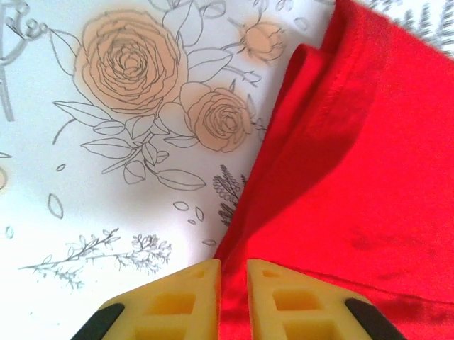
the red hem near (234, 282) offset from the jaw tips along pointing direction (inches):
0.6
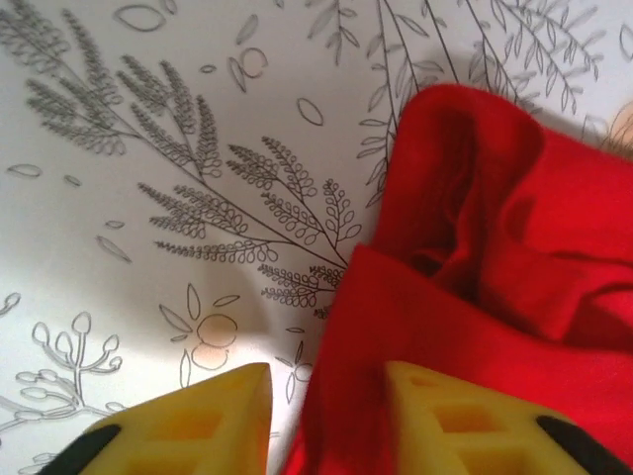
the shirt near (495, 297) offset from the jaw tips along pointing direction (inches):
0.5
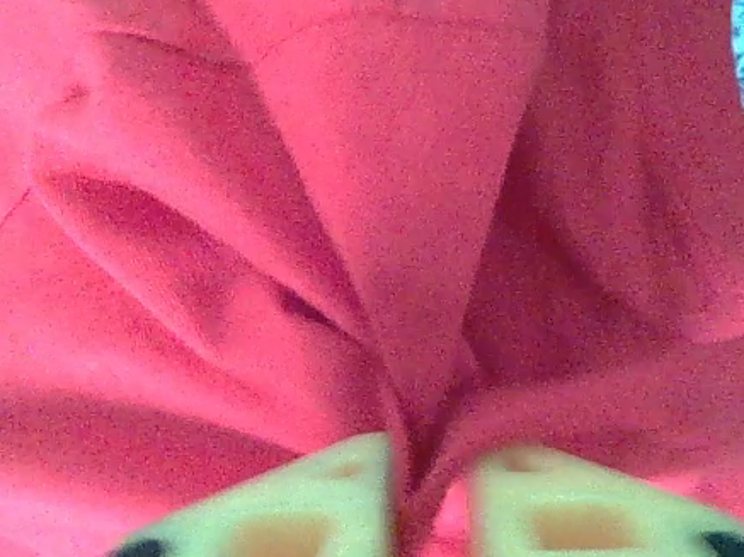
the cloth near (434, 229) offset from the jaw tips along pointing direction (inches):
1.9
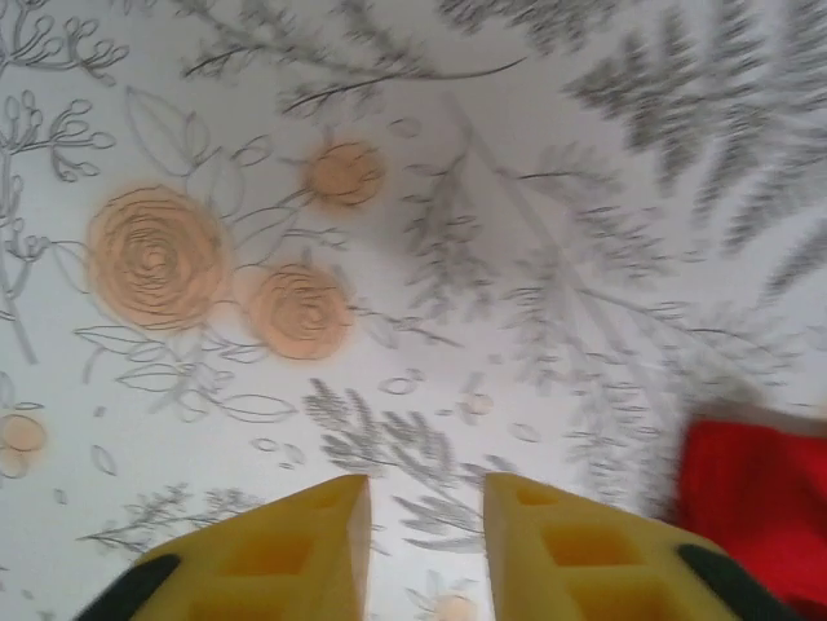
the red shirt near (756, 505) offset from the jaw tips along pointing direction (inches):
1.0
